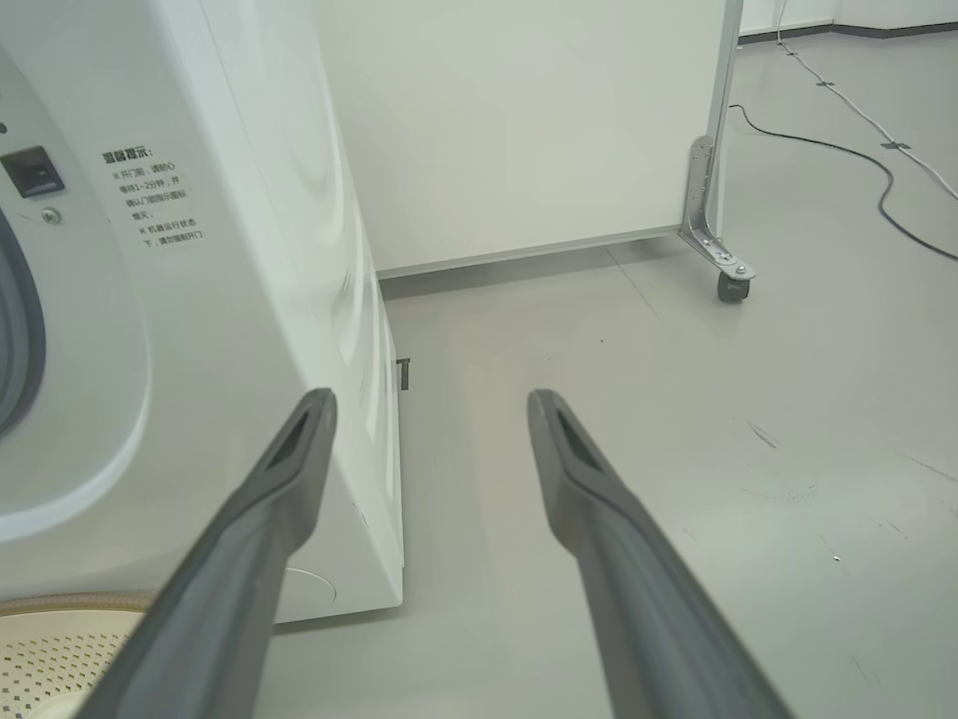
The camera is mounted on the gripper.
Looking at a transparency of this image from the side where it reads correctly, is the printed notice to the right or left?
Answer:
Left.
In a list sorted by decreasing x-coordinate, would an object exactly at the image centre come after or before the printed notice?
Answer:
Before.
